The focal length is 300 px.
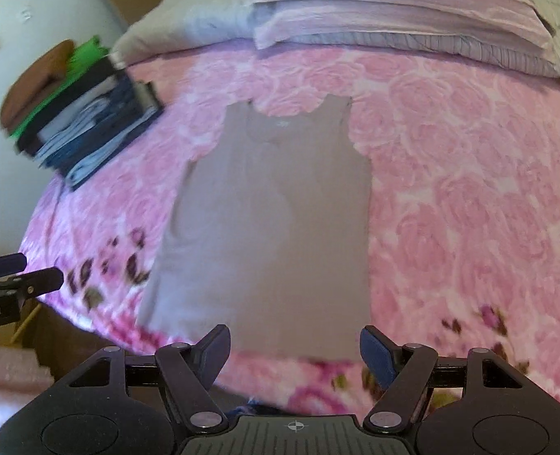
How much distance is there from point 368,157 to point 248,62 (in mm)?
457

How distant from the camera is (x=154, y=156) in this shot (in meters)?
0.64

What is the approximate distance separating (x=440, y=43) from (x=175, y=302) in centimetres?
79.6

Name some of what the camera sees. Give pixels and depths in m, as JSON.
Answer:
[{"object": "wooden floor", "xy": [62, 334], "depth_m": 1.068}]

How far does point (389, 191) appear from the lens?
0.47 metres

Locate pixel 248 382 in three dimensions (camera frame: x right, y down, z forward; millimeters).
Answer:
(-46, 217, 386)

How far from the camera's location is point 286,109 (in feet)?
2.01

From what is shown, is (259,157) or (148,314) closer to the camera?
(148,314)

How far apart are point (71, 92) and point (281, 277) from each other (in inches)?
25.15

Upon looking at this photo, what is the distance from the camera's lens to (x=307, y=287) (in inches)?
16.74

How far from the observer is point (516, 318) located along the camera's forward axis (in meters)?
0.33

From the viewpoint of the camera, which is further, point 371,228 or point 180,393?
point 371,228

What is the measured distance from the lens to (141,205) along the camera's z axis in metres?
0.57

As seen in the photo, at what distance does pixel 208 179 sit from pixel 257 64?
373mm

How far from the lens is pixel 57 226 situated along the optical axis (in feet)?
2.02

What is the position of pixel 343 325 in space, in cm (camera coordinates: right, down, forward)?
(8.6, 13.3, 39.2)

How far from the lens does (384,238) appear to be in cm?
43.7
